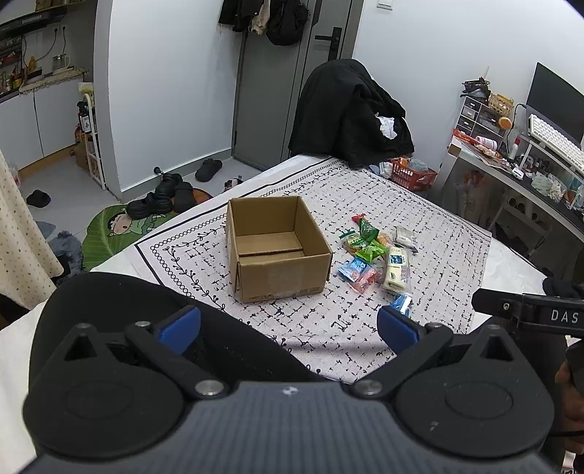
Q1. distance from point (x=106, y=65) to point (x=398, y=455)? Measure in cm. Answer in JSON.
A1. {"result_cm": 144.6}

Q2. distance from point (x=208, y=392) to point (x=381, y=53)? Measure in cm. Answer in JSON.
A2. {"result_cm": 140.1}

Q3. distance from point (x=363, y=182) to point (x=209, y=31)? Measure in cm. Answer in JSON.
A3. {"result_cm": 125.1}

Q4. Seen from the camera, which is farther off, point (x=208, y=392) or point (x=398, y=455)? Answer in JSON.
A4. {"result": "point (x=208, y=392)"}

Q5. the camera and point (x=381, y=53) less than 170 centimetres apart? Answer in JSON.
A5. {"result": true}

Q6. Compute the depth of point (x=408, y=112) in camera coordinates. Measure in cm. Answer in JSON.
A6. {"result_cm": 107.4}

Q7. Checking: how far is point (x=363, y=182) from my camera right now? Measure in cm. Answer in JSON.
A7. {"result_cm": 82.7}

